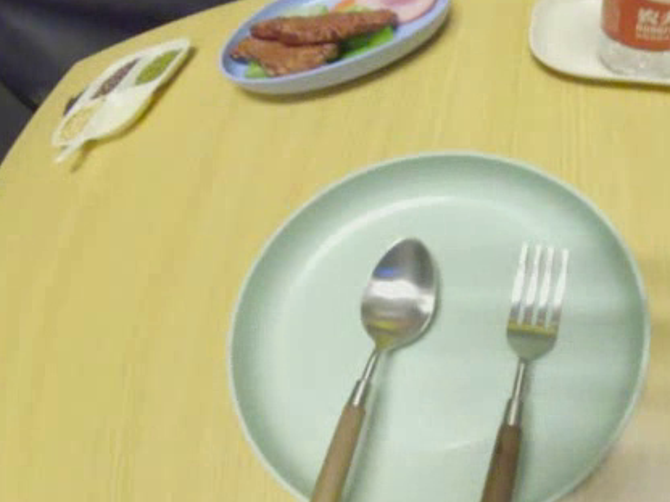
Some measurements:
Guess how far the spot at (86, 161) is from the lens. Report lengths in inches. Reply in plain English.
Looks like 20.2 inches.
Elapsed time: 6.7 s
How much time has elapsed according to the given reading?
The elapsed time is 6.7 seconds.
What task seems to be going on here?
Setting a table for a meal
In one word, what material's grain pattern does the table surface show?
Wood
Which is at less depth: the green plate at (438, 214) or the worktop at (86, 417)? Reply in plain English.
The closer one is the green plate.
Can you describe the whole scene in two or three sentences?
A pale green plate holding a spoon and a fork sits on a yellowish wood-look table with a curved edge. Behind it are a blue dish of browned, meat-like food with green leaves and a white divided dish holding small portions of different colours. Part of a bottle with a red-orange label stands on a white tray at the upper right.
